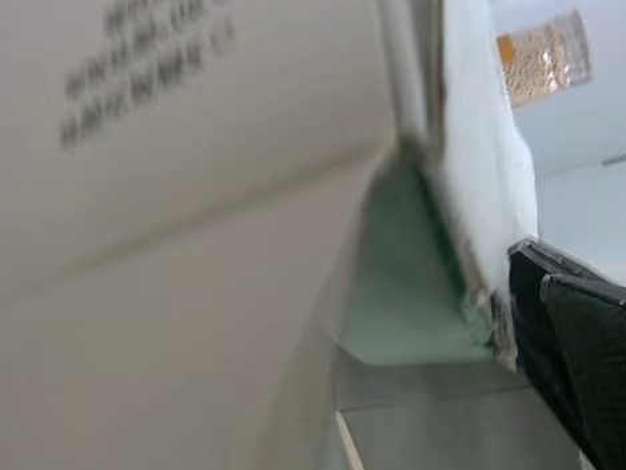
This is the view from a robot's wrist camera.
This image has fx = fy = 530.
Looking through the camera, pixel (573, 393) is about 7.7cm away.
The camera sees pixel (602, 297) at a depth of 7.1cm.
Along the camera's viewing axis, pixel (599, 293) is 7.2cm out.
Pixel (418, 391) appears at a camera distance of 12.4cm.
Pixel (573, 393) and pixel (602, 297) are 1.6cm apart.
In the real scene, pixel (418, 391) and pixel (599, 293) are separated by 6.2cm, point to point.
